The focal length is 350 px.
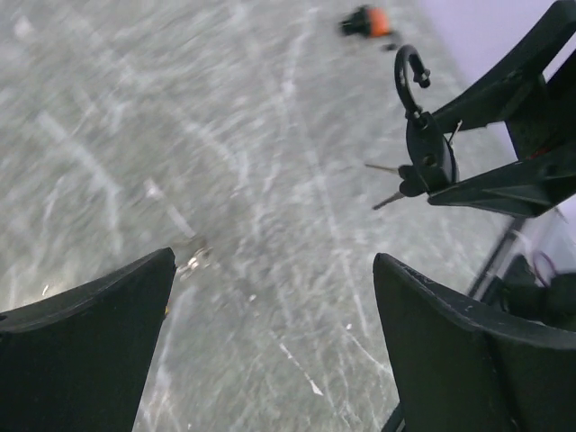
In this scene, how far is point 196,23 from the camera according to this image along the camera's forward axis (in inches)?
16.85

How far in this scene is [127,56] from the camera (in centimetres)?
38.2

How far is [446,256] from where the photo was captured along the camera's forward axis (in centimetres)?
57.1

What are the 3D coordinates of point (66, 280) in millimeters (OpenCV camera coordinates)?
(-204, 58, 323)

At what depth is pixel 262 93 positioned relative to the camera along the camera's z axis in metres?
0.46

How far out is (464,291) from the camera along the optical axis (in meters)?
0.58

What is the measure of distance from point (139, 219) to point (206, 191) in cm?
7.9

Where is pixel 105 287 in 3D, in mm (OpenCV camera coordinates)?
(-52, 20, 100)

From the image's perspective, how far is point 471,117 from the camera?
26.6 cm

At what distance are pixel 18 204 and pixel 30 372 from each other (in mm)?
317

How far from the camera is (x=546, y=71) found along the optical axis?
9.42 inches

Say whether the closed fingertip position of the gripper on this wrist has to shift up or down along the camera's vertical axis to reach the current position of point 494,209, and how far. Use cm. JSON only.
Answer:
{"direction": "up", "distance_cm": 2.4}

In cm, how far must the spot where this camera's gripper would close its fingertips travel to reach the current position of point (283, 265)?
28.5

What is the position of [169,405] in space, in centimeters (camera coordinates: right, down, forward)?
(-11.6, 18.6, 34.7)

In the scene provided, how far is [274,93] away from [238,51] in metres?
0.07

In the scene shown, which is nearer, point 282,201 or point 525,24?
point 282,201

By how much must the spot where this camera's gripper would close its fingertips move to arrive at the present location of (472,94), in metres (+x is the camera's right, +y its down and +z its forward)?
(0.142, -0.108, 0.105)

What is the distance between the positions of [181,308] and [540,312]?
0.55 m

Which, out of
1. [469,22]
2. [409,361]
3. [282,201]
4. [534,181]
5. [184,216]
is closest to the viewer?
[409,361]

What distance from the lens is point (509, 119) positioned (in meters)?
0.27

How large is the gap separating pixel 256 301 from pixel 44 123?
282 mm

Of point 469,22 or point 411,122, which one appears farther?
point 469,22

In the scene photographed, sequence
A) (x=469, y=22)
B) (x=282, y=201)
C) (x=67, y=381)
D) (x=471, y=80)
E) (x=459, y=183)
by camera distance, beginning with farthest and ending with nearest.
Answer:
(x=471, y=80) > (x=469, y=22) > (x=282, y=201) > (x=459, y=183) > (x=67, y=381)

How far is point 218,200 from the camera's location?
1.331 feet

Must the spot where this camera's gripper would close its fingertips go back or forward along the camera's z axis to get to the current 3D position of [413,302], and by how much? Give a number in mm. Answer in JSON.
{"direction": "back", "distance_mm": 49}

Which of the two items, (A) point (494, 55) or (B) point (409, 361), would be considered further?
(A) point (494, 55)

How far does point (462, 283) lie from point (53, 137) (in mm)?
599
